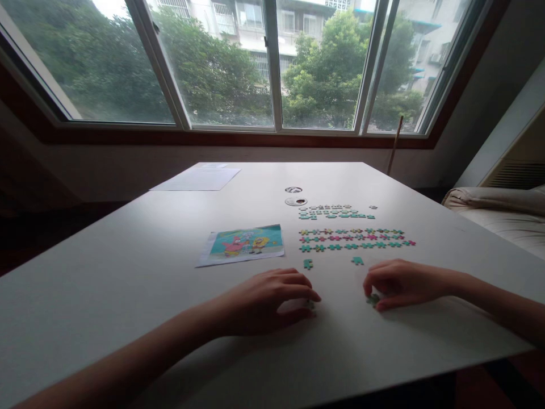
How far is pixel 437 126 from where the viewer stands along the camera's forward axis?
138.2 cm

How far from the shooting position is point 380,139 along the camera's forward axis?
4.608ft

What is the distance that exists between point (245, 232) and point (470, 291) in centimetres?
39.2

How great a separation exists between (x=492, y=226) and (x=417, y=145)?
1213 millimetres

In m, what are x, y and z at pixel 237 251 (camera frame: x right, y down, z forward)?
(-0.061, 0.117, 0.362)

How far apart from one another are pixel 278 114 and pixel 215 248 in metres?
1.461

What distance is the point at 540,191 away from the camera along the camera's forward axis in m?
0.838

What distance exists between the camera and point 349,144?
1427 millimetres

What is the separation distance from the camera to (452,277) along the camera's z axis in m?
0.177

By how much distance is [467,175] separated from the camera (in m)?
1.259

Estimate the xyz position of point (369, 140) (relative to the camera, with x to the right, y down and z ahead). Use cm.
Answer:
(87.0, -77.9, 139.9)

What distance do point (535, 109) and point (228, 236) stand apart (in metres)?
2.086

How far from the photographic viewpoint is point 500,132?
95.8 centimetres

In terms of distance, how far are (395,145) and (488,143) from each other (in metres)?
0.738

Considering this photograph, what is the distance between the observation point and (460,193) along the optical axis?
1.028 metres

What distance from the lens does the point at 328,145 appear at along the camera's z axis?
144.3 cm

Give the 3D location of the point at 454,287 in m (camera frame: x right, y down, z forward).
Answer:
(0.225, 0.139, 0.173)
